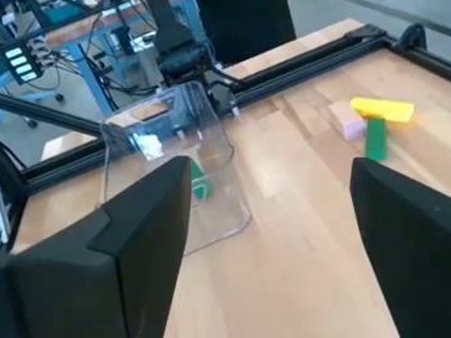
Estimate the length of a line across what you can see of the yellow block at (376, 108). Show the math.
True size ≈ 8.4 cm
Endpoints: (351, 106), (411, 112)
Size in the image = √((411 - 351)² + (112 - 106)²) = 60 px
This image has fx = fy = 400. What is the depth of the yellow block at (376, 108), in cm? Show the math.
Distance = focal length · true size / size in the image = 400 · 8.4 / 60 = 56.0 cm
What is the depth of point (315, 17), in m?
3.304
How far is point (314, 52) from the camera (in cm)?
78.7
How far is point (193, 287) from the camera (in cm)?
43.3
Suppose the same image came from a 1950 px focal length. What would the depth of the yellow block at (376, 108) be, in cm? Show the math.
Distance = focal length · true size / size in the image = 1950 · 8.4 / 60 = 273.0 cm
